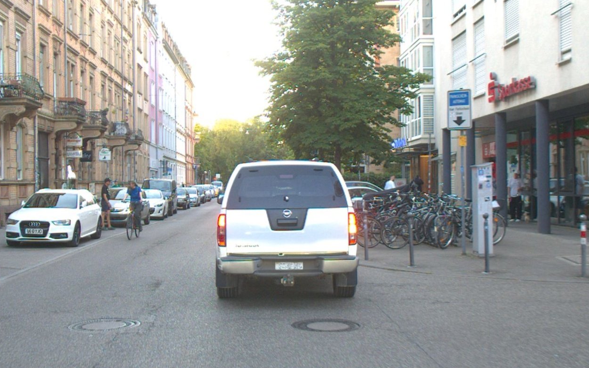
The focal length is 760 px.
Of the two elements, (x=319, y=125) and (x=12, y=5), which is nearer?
(x=12, y=5)

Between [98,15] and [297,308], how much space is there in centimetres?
3915

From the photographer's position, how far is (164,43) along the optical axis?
3016 inches

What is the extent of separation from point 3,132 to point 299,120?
13032 mm

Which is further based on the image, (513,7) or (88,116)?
(88,116)

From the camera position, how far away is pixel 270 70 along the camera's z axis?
37.2 m

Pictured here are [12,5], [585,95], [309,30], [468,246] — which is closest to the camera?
[468,246]

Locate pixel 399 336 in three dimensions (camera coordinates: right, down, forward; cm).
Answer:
(105, 146, 765)

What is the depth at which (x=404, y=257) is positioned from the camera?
1557 centimetres

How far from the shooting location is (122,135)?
159 feet

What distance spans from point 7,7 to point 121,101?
82.2 ft

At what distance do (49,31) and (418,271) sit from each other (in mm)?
25421

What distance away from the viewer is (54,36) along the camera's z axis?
114ft

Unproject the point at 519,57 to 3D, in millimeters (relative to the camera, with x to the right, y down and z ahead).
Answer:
(5967, -3196, 20455)

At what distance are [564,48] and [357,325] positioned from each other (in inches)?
460

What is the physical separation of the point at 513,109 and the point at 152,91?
52371 millimetres

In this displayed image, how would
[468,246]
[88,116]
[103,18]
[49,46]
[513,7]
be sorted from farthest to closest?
[103,18] > [88,116] > [49,46] > [513,7] > [468,246]

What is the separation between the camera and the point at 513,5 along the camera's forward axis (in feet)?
68.9

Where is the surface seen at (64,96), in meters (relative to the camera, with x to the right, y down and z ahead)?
(-11.31, -4.06, 36.67)

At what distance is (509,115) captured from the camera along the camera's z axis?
77.9ft

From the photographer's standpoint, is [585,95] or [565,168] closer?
[585,95]

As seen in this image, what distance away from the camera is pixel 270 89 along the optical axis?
1448 inches

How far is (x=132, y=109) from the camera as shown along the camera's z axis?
57.7 metres
